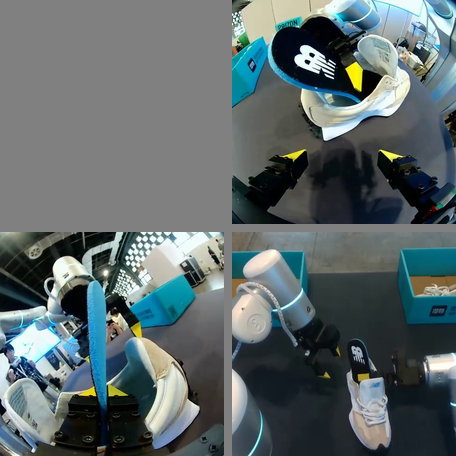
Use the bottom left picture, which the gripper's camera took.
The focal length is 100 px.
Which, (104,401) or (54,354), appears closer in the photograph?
(104,401)

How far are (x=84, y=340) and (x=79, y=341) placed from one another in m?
0.011

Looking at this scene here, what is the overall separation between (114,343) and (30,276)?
244.04 inches

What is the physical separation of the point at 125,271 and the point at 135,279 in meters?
1.037

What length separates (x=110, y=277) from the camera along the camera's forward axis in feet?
23.893

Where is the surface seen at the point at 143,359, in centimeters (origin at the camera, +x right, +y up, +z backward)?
(2.7, -1.3, -8.5)

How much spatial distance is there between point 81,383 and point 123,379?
40.7 cm

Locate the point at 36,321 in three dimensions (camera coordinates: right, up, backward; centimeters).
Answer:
(-47.2, 14.3, -51.6)

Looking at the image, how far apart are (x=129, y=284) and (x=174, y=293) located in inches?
307.26

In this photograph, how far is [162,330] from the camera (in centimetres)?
37.7

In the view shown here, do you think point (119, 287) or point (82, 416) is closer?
point (82, 416)

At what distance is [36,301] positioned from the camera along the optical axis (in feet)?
15.467

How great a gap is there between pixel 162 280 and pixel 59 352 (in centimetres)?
654.2

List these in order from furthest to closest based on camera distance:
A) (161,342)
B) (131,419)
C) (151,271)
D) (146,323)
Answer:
(151,271) > (146,323) > (161,342) > (131,419)

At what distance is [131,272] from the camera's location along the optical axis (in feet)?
19.774

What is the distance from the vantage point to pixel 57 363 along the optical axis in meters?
4.433

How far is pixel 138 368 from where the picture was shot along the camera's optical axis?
10.5 cm

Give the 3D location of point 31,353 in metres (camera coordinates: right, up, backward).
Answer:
(-1.457, -0.166, -1.464)

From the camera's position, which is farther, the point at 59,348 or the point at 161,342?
the point at 59,348

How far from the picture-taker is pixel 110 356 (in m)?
0.554

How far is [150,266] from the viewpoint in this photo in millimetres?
4442

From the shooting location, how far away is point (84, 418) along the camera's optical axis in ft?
0.198

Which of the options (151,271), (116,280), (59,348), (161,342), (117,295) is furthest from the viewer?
(116,280)
